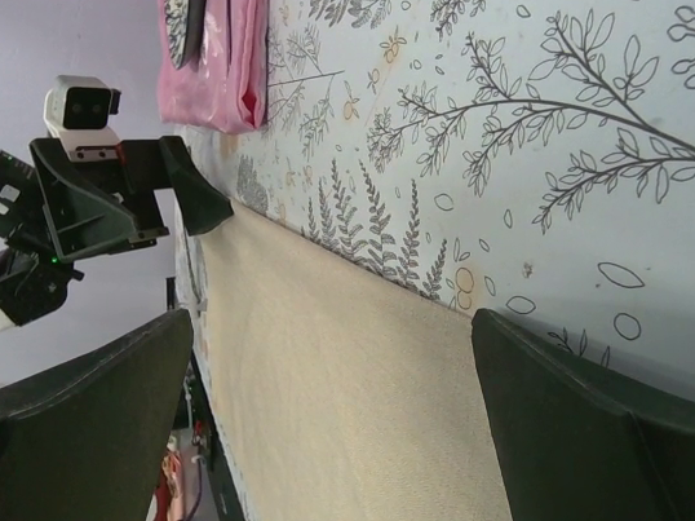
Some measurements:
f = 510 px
dist the surface at column 468, row 8 to the surface at column 131, row 472?
Answer: 152 mm
What's the spatial distance between the surface at column 147, row 155 and the surface at column 538, row 239?
Answer: 426 mm
How far is the surface at column 420, row 62 from me, looking through this camera?
Answer: 175 mm
Of the surface at column 147, row 155 and the surface at column 538, row 239, which sits deeper in the scene?
Answer: the surface at column 147, row 155
In terms of distance to the camera, which is greater: the surface at column 468, row 8 or the surface at column 131, row 472?
Answer: the surface at column 468, row 8
I want to know how far the surface at column 569, row 198 is from the camera.
Answer: 123 mm
